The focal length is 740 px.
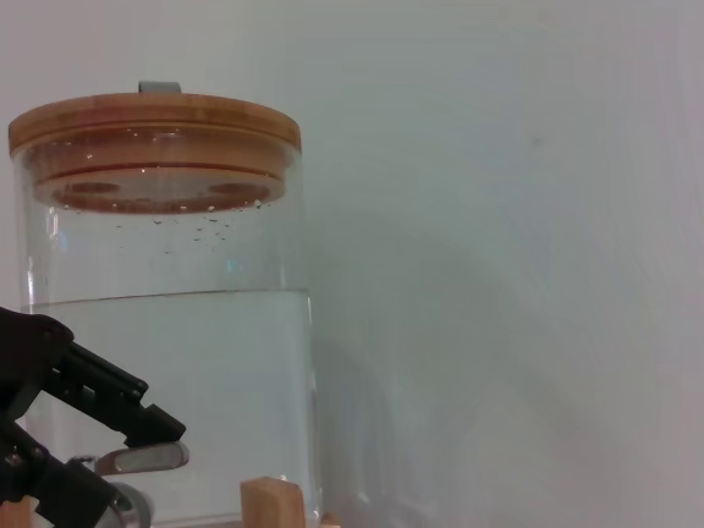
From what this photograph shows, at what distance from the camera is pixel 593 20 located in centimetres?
41.4

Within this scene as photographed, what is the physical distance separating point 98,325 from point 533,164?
0.253 m

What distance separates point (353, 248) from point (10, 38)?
428mm

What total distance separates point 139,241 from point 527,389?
0.763 ft

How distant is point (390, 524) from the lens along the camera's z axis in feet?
1.573

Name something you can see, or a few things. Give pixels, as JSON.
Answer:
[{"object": "glass water jar", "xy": [172, 325]}]

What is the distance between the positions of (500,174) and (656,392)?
0.149m

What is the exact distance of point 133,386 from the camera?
29.8 centimetres

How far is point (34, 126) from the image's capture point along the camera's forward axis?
1.161 ft

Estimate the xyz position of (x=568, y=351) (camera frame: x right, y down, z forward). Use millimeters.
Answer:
(122, 49, 416)

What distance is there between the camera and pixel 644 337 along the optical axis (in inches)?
15.56

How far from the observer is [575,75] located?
16.46 inches

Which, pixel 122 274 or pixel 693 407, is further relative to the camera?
pixel 693 407

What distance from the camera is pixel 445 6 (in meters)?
0.463

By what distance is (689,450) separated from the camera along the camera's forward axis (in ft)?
1.258

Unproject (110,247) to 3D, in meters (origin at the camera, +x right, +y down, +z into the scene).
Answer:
(-0.112, -0.008, 0.345)

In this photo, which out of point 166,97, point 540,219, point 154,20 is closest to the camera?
point 166,97
